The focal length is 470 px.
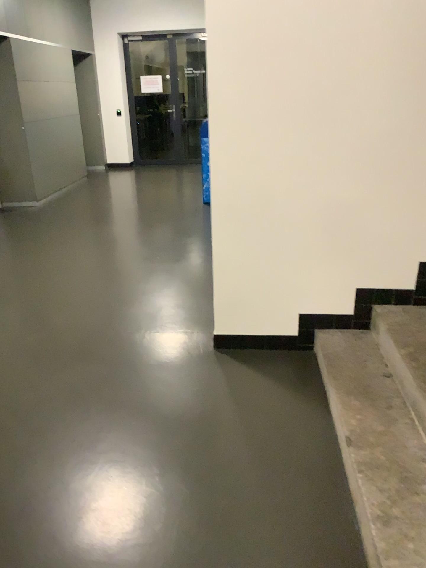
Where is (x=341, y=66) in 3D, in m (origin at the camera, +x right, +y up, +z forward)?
(0.60, 0.97, 2.17)

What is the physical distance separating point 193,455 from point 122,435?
1.16 feet

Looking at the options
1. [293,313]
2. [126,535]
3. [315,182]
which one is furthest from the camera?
[293,313]

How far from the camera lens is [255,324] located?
269cm

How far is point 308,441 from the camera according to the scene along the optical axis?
204cm

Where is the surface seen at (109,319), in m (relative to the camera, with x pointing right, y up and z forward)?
(-0.70, -0.28, 3.20)

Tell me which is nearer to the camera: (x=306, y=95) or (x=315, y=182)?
(x=306, y=95)

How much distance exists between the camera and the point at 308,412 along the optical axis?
7.26ft

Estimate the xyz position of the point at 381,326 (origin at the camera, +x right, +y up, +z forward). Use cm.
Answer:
(84, -24, 234)

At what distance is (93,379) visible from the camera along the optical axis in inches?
99.7

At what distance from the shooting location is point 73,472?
1924 mm

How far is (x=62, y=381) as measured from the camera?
8.27 feet

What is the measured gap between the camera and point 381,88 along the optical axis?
7.19 feet

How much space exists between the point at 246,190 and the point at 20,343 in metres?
1.67

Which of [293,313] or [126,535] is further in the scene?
[293,313]

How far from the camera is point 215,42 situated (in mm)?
2191

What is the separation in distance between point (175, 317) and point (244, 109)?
58.7 inches

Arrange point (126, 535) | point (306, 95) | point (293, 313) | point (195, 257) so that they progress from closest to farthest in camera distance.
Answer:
point (126, 535) → point (306, 95) → point (293, 313) → point (195, 257)

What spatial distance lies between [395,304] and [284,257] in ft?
2.12

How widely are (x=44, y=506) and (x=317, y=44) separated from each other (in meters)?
2.24

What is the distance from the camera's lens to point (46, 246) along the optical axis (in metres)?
4.59

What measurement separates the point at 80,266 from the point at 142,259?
55cm

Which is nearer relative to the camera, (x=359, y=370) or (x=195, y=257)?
(x=359, y=370)
